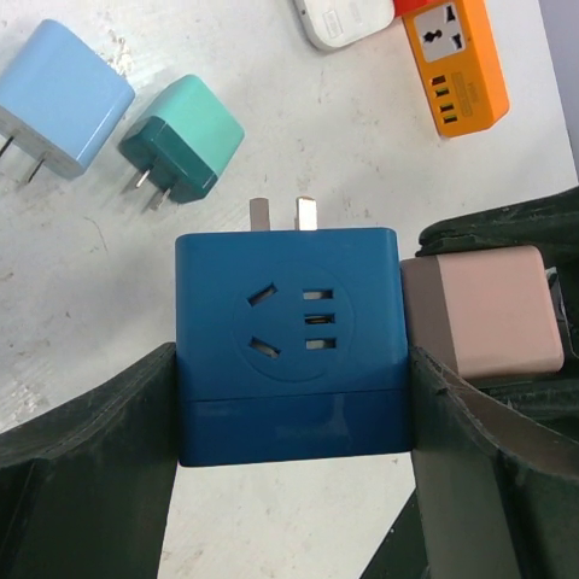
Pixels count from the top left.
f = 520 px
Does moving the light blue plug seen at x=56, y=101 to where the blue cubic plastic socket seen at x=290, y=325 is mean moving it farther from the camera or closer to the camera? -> closer
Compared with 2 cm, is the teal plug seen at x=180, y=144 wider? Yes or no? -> Yes
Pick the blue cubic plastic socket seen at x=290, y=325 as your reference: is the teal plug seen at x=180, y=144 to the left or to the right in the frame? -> left
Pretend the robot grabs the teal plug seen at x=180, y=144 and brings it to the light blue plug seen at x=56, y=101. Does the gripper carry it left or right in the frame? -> left
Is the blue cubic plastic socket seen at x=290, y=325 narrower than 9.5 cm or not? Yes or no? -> Yes
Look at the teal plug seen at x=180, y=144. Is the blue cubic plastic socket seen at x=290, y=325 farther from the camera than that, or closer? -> closer
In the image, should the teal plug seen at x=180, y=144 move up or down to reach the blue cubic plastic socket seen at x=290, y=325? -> down
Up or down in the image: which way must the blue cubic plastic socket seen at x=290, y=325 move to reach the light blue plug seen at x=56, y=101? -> up
